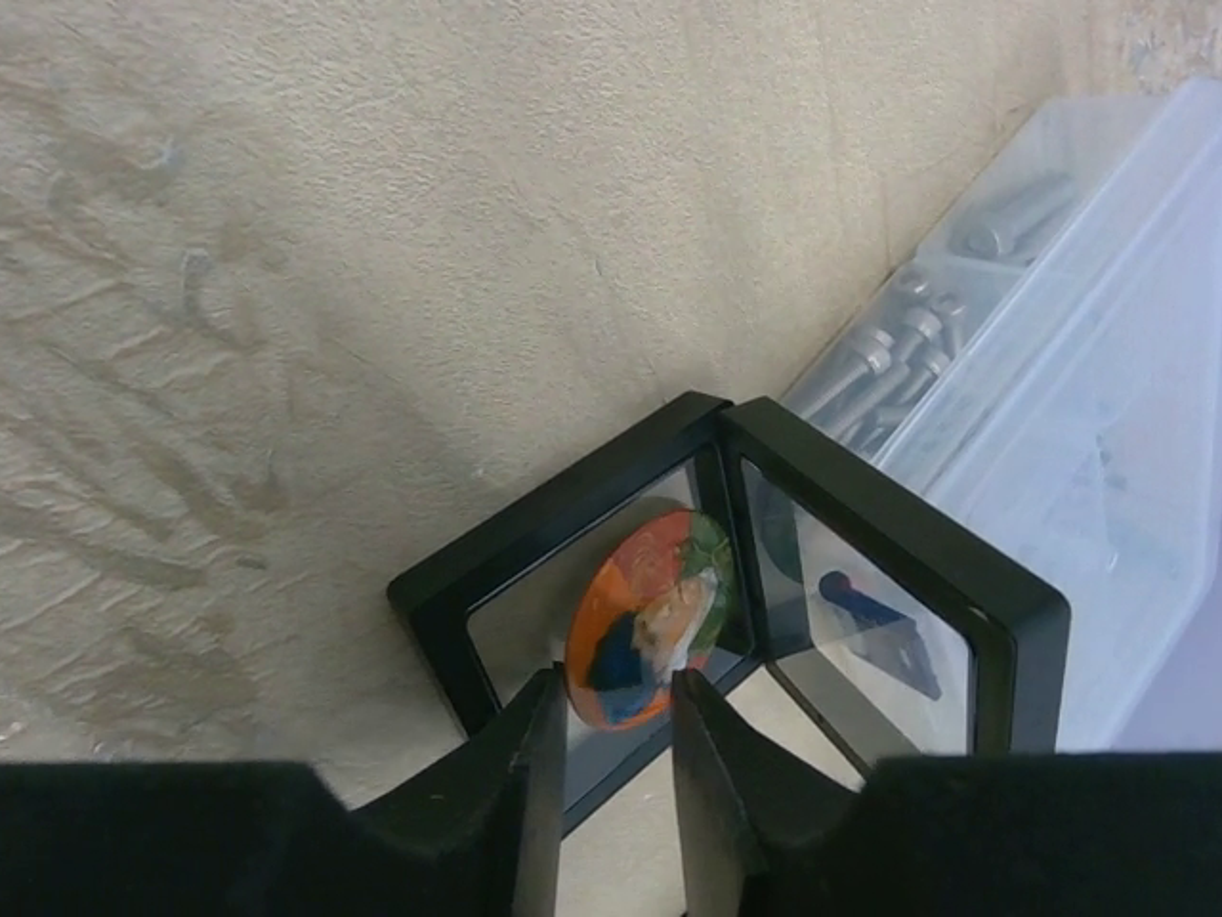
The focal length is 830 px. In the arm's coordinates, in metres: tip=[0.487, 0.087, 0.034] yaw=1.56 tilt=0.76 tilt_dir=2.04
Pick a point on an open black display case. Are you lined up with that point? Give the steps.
Open black display case: at (726, 575)
Where the gripper would land if lowered vertically: (618, 673)
Offset right in the picture ~ 0.026 m
Offset up in the picture ~ 0.010 m
Picture right, in the arm's axes = (cos(yaw), sin(yaw)) = (cos(1.56), sin(1.56)) = (0.011, 1.000)
Picture up, in the arm's axes = (-sin(yaw), cos(yaw)) = (-1.000, 0.011)
Move = offset right * picture right + offset up * picture up = 0.026 * (0.011, 1.000) + 0.010 * (-1.000, 0.011) = (-0.010, 0.026) m
New position = tip + move = (0.487, 0.087) + (-0.010, 0.026) = (0.477, 0.113) m
Distance to move = sqrt((-0.010)**2 + 0.026**2) = 0.028 m
Lined up (within 0.02 m)? 0.028 >= 0.02, so no
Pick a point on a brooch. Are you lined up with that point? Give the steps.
Brooch: at (650, 616)
Where the gripper would land if lowered vertically: (618, 673)
Offset right in the picture ~ 0.006 m
Offset up in the picture ~ 0.010 m
Picture right, in the arm's axes = (cos(yaw), sin(yaw)) = (cos(1.56), sin(1.56)) = (0.011, 1.000)
Picture up, in the arm's axes = (-sin(yaw), cos(yaw)) = (-1.000, 0.011)
Move = offset right * picture right + offset up * picture up = 0.006 * (0.011, 1.000) + 0.010 * (-1.000, 0.011) = (-0.010, 0.006) m
New position = tip + move = (0.487, 0.087) + (-0.010, 0.006) = (0.477, 0.093) m
Distance to move = sqrt((-0.010)**2 + 0.006**2) = 0.012 m
Lined up (within 0.02 m)? 0.012 < 0.02, so yes
